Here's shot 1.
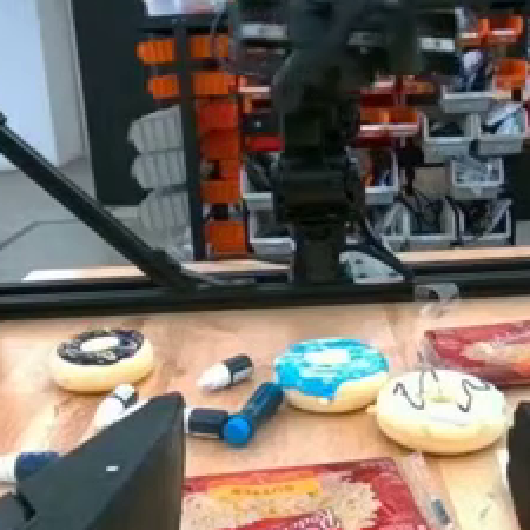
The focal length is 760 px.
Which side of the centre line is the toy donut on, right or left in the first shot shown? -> right
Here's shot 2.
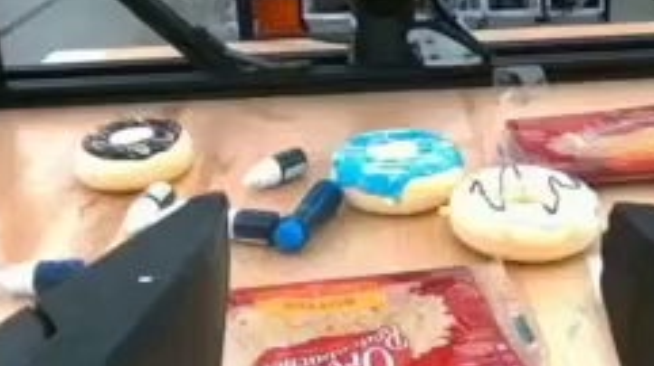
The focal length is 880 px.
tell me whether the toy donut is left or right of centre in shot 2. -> left
